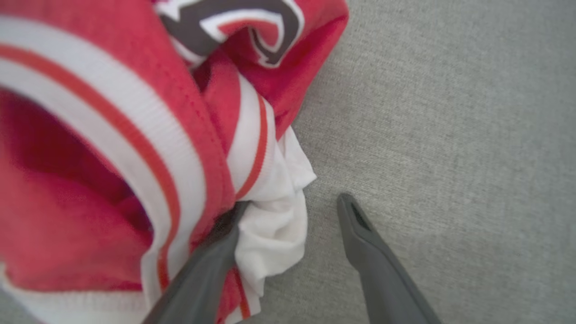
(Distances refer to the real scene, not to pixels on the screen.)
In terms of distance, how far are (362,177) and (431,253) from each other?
0.046 metres

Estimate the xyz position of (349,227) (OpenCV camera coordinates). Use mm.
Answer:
(24, 25, 85)

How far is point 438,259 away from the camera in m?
0.099

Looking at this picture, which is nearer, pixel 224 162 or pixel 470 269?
pixel 224 162

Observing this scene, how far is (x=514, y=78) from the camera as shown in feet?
0.396

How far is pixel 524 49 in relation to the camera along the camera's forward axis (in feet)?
0.416

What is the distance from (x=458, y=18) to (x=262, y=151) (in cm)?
14.9

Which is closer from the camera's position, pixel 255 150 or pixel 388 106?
pixel 255 150

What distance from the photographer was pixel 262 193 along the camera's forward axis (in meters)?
0.079

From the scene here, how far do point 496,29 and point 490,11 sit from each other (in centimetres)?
1.4

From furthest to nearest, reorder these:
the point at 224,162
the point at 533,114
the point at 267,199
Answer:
the point at 533,114 → the point at 267,199 → the point at 224,162

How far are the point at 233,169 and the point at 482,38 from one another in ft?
0.532

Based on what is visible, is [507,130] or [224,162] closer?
[224,162]

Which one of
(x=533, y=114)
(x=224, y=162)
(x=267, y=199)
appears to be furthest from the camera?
(x=533, y=114)

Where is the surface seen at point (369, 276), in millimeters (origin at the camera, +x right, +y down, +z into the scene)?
(27, 37, 71)

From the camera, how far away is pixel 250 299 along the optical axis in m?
0.091

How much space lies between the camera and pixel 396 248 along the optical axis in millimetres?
99

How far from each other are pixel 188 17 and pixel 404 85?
0.106 metres

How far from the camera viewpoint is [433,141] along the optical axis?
4.28 inches

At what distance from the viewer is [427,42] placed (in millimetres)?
121

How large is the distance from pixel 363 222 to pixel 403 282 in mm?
26

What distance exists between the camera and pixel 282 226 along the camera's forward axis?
85 mm

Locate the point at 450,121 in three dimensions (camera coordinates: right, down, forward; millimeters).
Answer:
(84, -21, 112)
